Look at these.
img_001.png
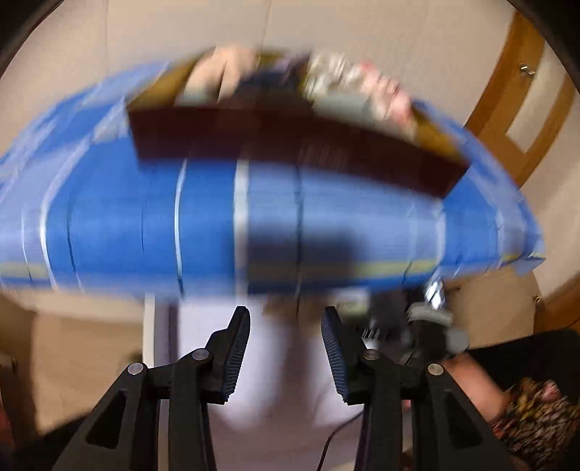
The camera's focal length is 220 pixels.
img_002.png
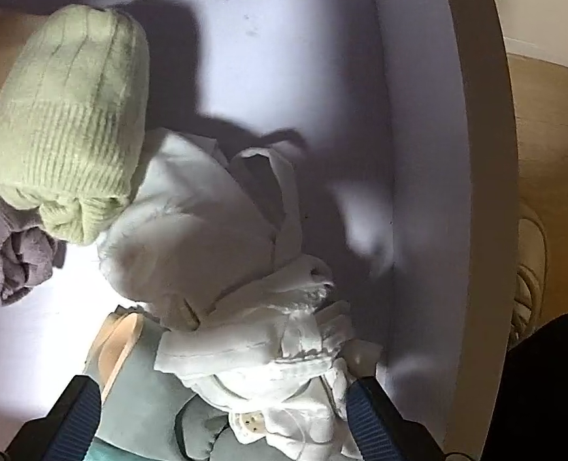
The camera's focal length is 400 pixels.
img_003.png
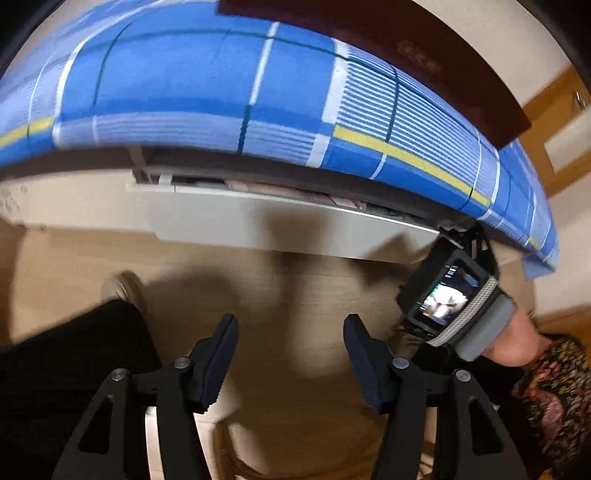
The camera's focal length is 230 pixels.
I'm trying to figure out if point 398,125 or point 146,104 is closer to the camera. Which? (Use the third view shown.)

point 146,104

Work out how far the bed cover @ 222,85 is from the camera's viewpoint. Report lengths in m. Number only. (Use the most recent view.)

0.074

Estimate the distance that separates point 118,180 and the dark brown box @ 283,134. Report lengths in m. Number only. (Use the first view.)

0.127

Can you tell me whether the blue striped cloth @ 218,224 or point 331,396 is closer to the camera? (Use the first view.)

blue striped cloth @ 218,224

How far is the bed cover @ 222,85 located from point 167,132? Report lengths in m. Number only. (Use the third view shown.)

0.034

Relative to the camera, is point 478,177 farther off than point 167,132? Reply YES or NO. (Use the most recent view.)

YES

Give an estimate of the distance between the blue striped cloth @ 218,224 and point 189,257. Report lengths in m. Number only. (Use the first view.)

0.029

